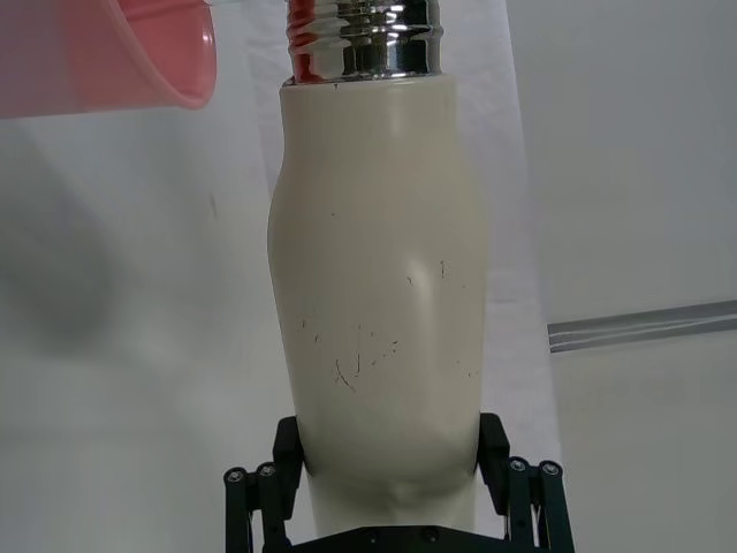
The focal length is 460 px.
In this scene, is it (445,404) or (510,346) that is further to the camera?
(510,346)

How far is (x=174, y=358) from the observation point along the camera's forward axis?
258 mm

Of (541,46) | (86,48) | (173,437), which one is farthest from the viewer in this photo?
(541,46)

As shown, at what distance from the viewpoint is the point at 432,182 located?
0.111m

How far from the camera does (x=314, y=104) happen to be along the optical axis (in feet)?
0.342

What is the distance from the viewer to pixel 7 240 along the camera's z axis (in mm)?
160

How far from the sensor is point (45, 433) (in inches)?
6.48

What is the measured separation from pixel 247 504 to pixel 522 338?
0.473 metres

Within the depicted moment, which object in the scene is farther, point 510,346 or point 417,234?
point 510,346

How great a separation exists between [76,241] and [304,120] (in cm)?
14.3

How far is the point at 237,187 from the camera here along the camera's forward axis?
0.407 meters

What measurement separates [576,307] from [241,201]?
576 millimetres

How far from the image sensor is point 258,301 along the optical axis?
410 millimetres

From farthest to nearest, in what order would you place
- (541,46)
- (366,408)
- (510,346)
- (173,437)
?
(541,46) > (510,346) > (173,437) > (366,408)

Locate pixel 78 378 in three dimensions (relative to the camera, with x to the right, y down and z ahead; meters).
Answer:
(-0.121, 0.039, 0.184)

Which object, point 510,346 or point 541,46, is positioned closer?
point 510,346

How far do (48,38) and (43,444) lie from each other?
0.455ft

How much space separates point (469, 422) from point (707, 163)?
769mm

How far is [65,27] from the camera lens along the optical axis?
94 mm

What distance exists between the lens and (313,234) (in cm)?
11.4

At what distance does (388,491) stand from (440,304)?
66 mm

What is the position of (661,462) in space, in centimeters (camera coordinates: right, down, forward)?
(49.5, 30.7, 77.1)

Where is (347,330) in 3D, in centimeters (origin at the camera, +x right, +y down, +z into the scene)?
(-0.7, 1.2, 12.2)
